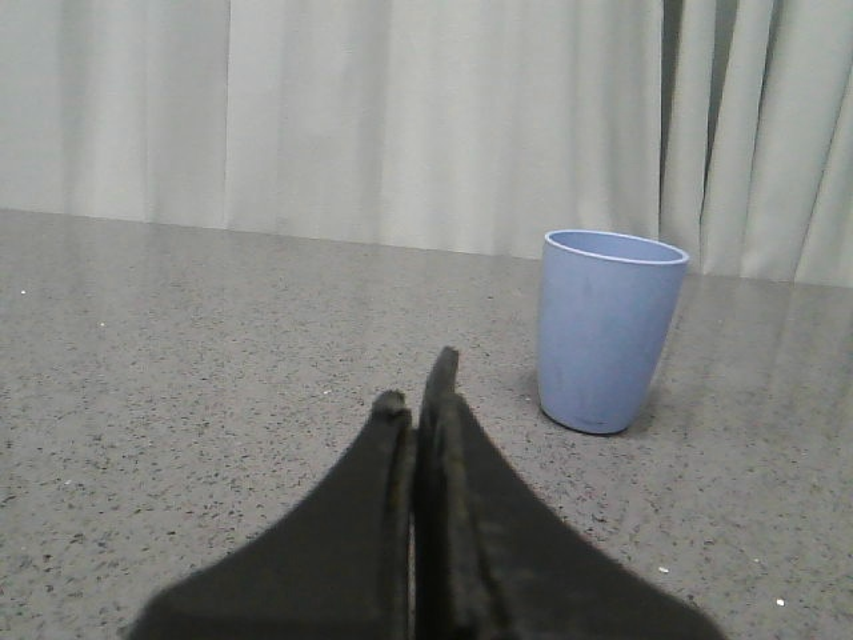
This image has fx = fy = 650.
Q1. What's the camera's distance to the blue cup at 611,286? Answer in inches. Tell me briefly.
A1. The blue cup at 611,286 is at a depth of 13.2 inches.

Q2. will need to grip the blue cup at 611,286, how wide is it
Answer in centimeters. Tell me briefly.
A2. The true width of the blue cup at 611,286 is 6.7 centimeters.

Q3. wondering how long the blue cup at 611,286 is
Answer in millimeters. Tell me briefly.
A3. The span of the blue cup at 611,286 along its longest direction is 121 millimeters.

